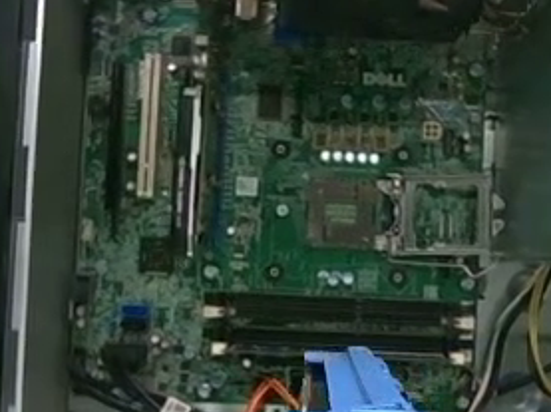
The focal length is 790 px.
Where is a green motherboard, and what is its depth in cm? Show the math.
Location: (287, 194)
Edges: (82, 192), (492, 220)
Apparent span = sqrt((492 - 82)^2 + (220 - 192)^2) = 411 px
Actual span ≈ 24.6 cm
Depth = focal length * actual span / apparent span = 790 * 24.6 / 411 = 47.3 cm
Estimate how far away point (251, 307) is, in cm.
47.3
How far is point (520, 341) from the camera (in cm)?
49.0
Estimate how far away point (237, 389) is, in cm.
47.5
